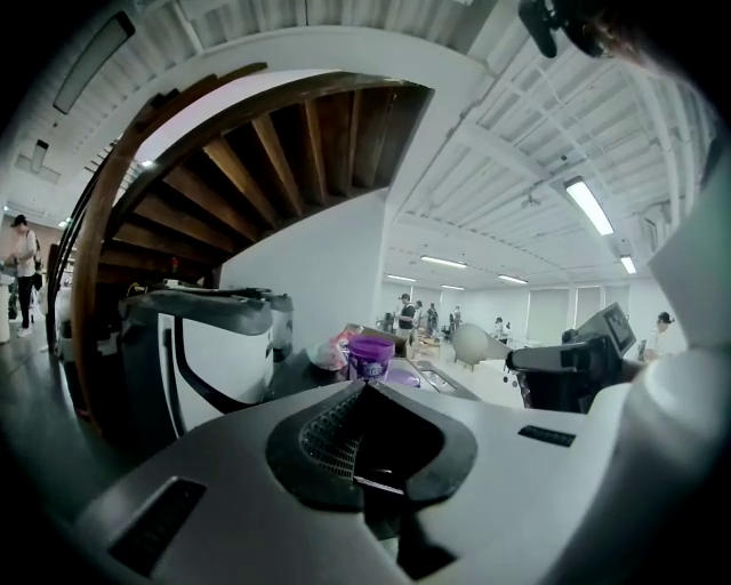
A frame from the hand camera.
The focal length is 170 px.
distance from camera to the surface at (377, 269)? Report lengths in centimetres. Around 189.3 centimetres.
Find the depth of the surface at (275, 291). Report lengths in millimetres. Around 1693 millimetres.
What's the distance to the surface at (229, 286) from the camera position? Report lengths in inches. Around 63.7 inches.
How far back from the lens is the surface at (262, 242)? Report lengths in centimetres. Around 165.1 centimetres.
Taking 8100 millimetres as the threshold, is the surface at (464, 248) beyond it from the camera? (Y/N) N.
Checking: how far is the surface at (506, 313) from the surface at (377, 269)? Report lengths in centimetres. Around 526.4 centimetres.
